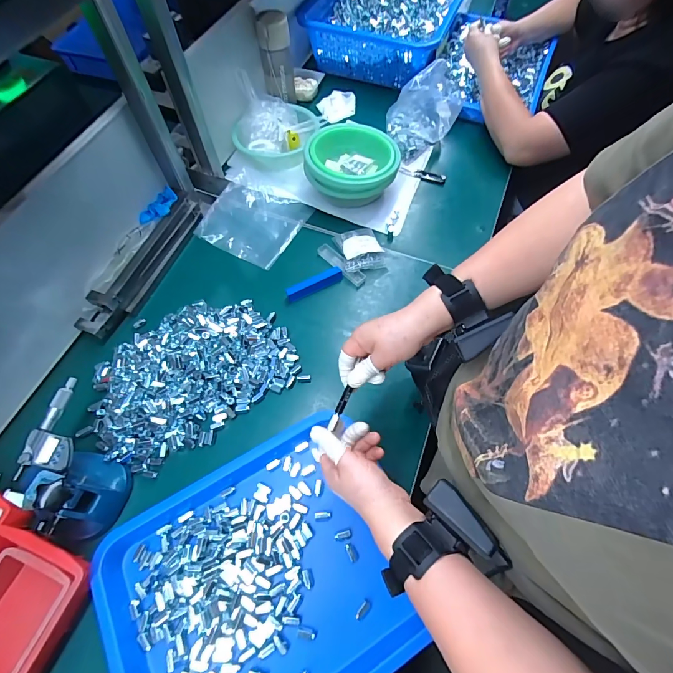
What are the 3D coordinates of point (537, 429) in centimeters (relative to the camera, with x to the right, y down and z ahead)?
(12.6, 5.8, 22.7)

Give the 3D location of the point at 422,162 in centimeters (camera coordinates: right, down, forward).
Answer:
(19.7, -40.1, 83.5)

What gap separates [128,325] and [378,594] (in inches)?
22.75

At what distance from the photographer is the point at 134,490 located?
521 millimetres

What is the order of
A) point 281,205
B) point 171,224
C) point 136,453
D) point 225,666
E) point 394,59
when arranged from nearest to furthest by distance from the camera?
point 225,666
point 136,453
point 171,224
point 281,205
point 394,59

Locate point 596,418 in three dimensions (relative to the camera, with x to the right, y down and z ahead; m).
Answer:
(0.142, 0.045, 0.199)

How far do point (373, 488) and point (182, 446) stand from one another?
0.33m

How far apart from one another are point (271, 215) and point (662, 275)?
0.68m

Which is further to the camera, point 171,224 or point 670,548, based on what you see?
point 171,224

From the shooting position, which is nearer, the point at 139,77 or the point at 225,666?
the point at 225,666

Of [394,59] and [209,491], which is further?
[394,59]

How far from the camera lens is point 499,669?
0.25m

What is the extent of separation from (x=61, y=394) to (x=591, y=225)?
0.62m

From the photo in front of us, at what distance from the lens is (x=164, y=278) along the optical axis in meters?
0.68

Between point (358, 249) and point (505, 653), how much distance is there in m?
0.58

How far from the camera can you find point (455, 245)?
728mm

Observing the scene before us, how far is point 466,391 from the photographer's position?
39.4 centimetres

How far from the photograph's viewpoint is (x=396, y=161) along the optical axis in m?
0.72

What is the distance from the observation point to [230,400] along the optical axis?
57.2 centimetres

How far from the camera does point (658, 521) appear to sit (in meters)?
0.15

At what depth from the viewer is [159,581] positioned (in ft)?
1.52

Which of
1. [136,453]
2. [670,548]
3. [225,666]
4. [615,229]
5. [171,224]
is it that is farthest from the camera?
[171,224]

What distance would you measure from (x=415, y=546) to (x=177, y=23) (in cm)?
121.9
